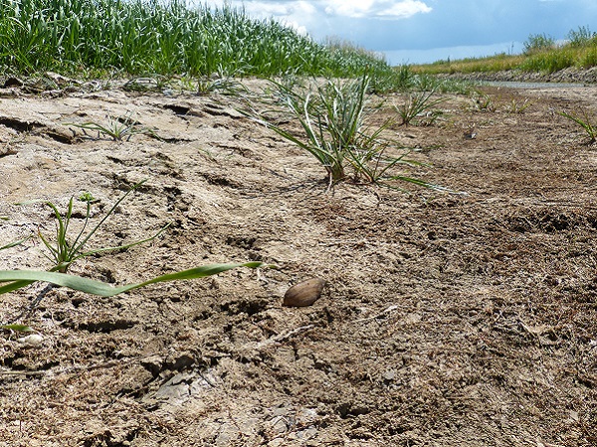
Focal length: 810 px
> Bigger object, the small brown stone or the small plant sprout at pixel (342, 132)? answer pls
small plant sprout
> How far back from the lens is the small brown stone in centimeters? No need to be exact. Leave out the unit.
93
> How far back from the lens is the small plant sprout at pixel (342, 132) in centimeters? No need to be exact. Leave out the unit.
138
